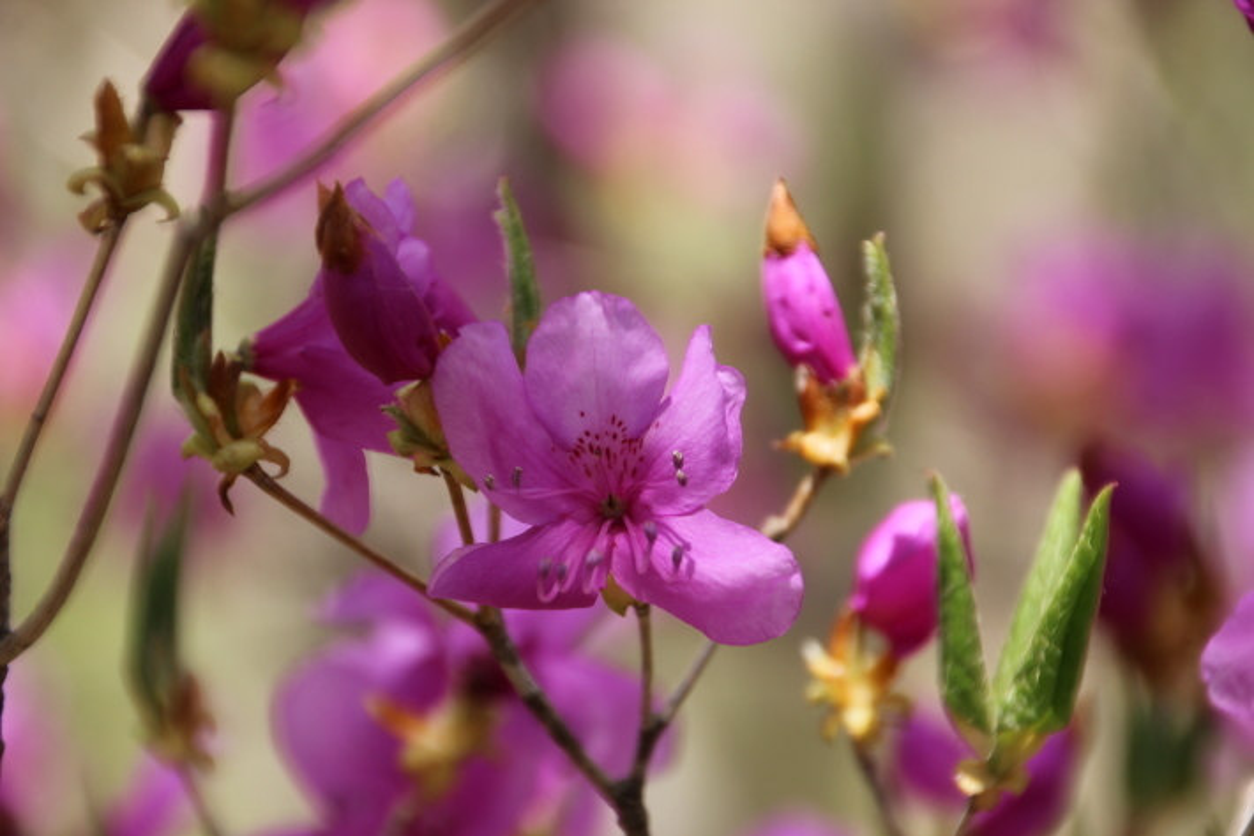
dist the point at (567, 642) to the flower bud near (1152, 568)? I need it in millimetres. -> I get 68 mm.
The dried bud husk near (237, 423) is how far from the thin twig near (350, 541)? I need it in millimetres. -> They're about 14 mm apart.
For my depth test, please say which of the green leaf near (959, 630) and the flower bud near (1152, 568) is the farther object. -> The flower bud is the more distant one.
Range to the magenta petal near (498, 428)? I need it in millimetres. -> Approximately 182 mm.
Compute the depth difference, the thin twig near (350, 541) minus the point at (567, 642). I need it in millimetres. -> Something like -62 mm.
